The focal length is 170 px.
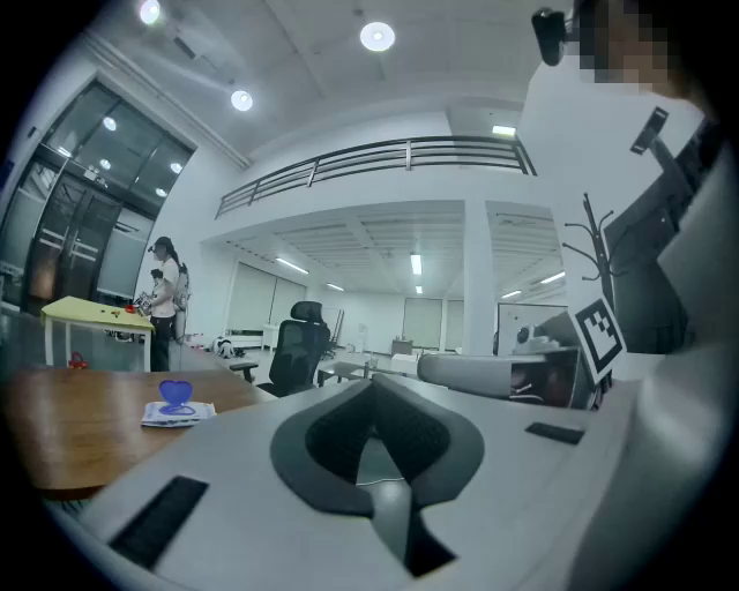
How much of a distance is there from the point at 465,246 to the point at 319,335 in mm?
1548

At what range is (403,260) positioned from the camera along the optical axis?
3.841 metres

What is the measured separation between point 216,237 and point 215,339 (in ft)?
8.131

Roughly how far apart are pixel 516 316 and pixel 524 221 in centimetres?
139.4

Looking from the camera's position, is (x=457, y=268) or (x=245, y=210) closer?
(x=245, y=210)

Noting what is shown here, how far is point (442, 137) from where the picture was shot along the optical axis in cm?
185.7

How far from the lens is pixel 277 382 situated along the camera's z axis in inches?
49.18

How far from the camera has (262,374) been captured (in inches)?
119.41

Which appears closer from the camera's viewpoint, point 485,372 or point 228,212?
point 485,372

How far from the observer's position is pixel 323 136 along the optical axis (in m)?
2.759

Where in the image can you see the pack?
(179,412)

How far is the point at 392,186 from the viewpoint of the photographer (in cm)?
180.8

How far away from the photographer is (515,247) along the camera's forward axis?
98.71 inches

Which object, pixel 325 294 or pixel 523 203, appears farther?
pixel 325 294

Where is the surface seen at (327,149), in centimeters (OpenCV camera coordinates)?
(-80.7, -260.0, 255.4)

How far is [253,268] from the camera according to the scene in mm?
4634

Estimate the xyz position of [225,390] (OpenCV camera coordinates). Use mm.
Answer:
(-602, 400, 535)

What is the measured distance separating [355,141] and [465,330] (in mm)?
3290
